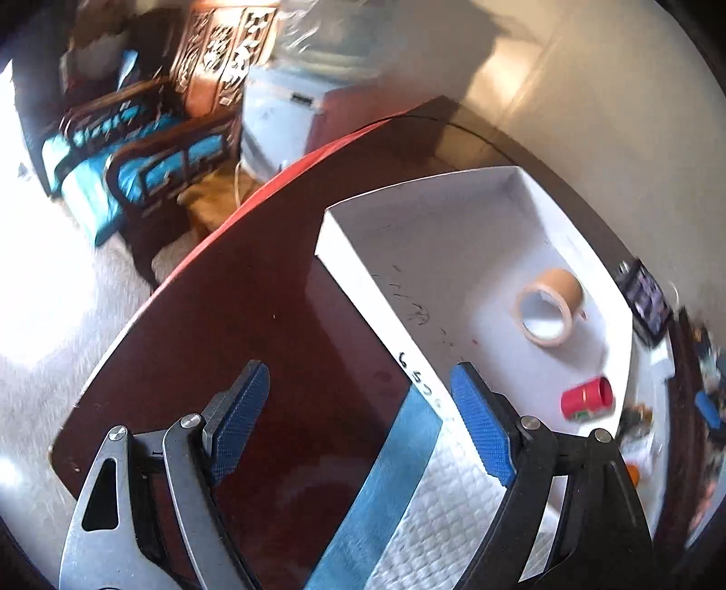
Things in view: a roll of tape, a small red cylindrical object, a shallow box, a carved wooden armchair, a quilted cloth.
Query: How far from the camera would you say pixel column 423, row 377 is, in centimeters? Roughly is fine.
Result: 14 cm
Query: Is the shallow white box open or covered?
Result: The shallow white box is open at the top.
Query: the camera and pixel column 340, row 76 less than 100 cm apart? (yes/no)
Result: yes
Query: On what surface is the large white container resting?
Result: It is resting on a dark reddish-brown tabletop.
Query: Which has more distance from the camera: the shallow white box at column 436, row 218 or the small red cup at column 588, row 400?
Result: the shallow white box
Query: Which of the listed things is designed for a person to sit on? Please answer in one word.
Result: Armchair
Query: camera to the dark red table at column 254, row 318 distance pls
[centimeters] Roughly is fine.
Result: 15 cm
